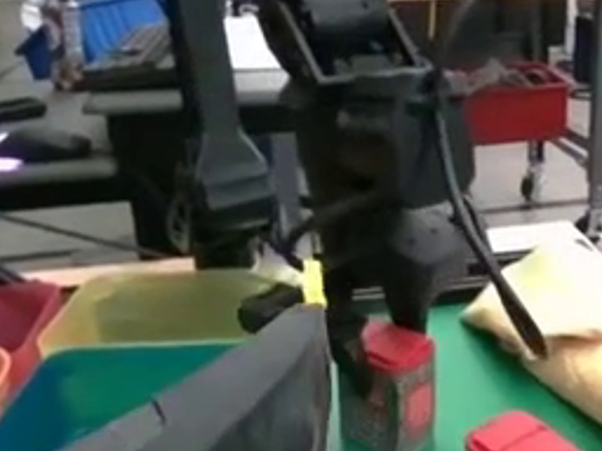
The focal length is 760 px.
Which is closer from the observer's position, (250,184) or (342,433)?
(342,433)

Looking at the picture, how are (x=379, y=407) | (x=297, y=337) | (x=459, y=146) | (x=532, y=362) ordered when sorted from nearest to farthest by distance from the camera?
(x=297, y=337)
(x=459, y=146)
(x=379, y=407)
(x=532, y=362)

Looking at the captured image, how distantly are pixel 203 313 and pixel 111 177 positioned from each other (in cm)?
37.8

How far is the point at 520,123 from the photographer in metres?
2.695

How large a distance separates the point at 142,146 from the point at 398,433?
60.4 cm

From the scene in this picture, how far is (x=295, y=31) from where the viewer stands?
462mm

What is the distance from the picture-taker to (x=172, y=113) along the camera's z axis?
99.6cm

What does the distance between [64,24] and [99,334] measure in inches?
36.68

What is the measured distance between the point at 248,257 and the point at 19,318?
196 millimetres

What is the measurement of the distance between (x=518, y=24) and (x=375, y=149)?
112.65 inches

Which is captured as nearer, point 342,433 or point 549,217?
point 342,433

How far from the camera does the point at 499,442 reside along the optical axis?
42.8 cm

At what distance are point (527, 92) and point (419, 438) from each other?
2.314m

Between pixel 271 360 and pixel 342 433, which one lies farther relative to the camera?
pixel 342 433

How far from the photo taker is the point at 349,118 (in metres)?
0.449

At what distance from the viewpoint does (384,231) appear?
482 mm

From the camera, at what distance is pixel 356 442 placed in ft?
1.867

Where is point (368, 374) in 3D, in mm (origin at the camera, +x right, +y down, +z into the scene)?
(48, 104, 535)

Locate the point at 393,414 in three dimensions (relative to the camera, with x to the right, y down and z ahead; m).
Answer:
(0.066, 0.133, 0.532)

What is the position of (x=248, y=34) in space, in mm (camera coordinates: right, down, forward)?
(-84, -323, 1315)

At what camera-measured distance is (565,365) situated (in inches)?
22.58

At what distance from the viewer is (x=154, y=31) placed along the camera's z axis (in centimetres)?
129.6

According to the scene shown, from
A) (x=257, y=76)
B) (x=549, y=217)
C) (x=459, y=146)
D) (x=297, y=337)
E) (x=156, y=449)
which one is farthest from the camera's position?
(x=549, y=217)
